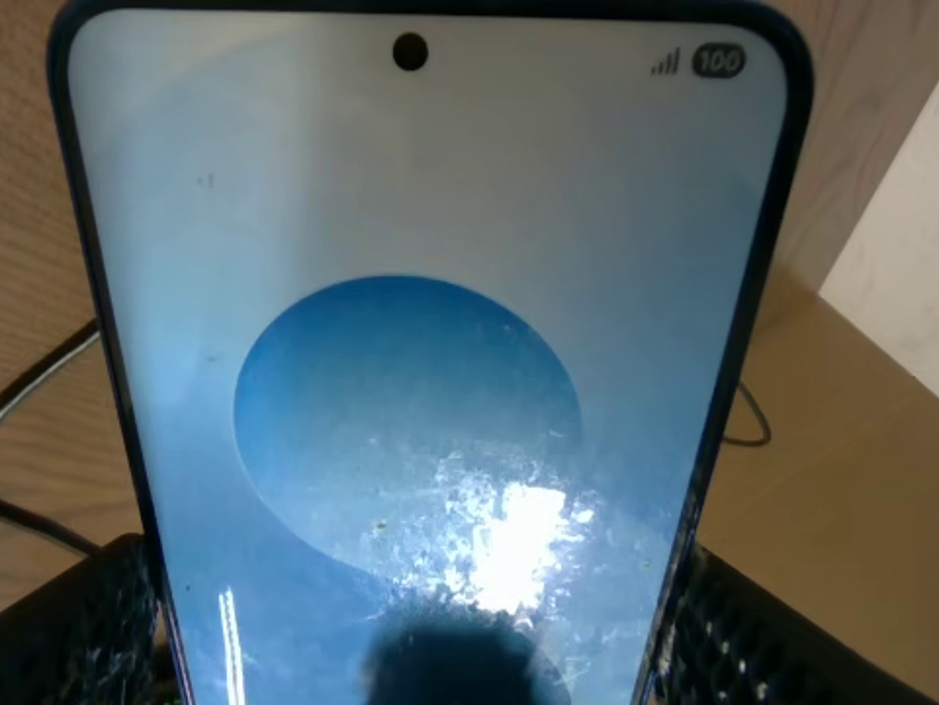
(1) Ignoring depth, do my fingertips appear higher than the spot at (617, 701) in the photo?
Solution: yes
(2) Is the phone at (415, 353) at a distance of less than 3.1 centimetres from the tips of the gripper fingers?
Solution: no
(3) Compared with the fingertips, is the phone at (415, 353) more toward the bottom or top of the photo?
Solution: top
